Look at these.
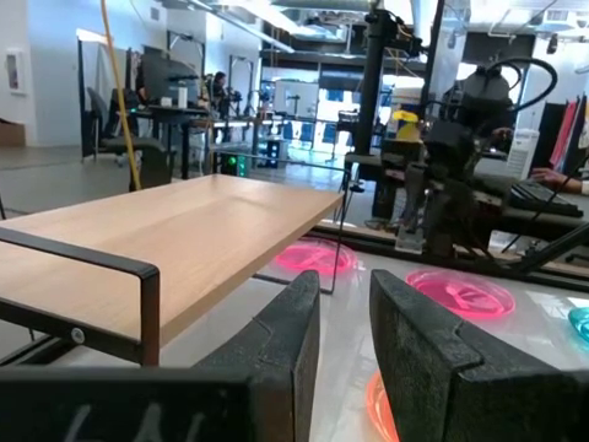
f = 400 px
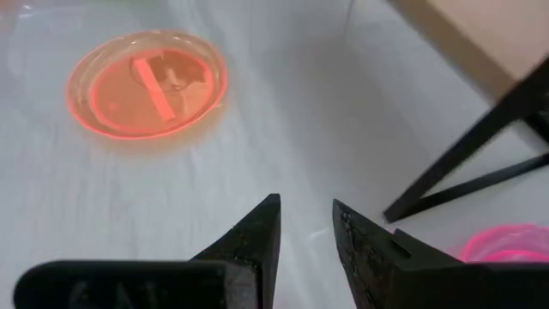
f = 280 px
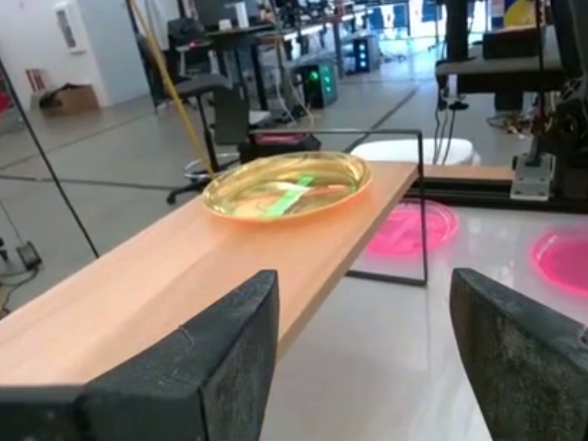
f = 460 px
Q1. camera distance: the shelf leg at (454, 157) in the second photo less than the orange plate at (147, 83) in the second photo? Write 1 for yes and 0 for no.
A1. 1

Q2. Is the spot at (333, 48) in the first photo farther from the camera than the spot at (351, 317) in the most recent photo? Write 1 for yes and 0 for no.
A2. 1

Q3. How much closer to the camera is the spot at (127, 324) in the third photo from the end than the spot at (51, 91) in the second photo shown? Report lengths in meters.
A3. 0.08 meters

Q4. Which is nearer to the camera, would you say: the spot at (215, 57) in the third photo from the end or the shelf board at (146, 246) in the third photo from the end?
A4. the shelf board at (146, 246) in the third photo from the end

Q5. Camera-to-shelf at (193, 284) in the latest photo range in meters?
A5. 0.33 meters

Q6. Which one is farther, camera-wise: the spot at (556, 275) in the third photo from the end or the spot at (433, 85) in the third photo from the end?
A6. the spot at (433, 85) in the third photo from the end

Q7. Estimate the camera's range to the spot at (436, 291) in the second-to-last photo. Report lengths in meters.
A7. 0.05 meters

